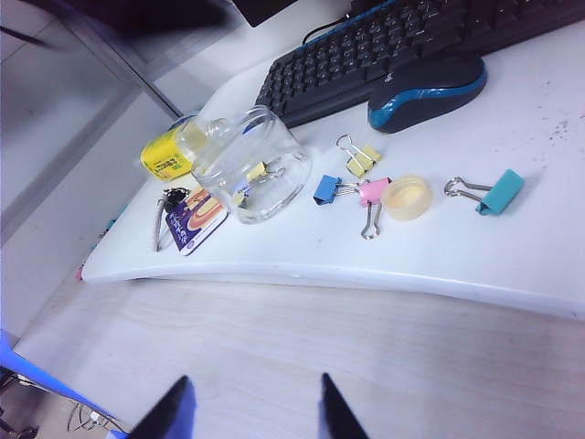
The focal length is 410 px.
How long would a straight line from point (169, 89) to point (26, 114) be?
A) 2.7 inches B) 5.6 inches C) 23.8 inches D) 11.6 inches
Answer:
D)
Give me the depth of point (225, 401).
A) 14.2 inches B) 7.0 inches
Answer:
A)
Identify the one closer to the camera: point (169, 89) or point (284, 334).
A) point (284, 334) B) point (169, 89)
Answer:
A)
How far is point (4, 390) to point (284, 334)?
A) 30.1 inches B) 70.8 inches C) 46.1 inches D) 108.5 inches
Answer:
D)
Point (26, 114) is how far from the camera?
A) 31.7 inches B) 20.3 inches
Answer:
A)
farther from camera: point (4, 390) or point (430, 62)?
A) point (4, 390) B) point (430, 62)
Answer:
A)
